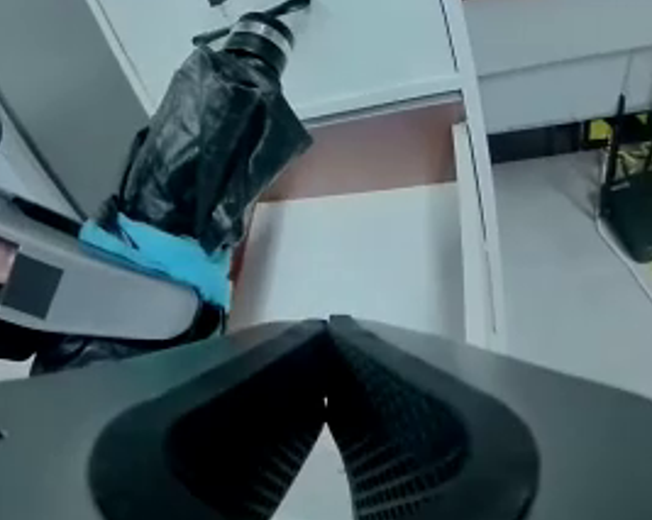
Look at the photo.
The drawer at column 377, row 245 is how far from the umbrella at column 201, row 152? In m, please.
0.275
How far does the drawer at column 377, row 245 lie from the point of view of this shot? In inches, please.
15.5
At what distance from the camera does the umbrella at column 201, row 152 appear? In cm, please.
14.0
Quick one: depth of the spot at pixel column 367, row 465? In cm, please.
10.4
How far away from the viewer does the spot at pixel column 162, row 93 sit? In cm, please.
32.3
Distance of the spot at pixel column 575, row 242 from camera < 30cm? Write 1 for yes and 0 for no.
0
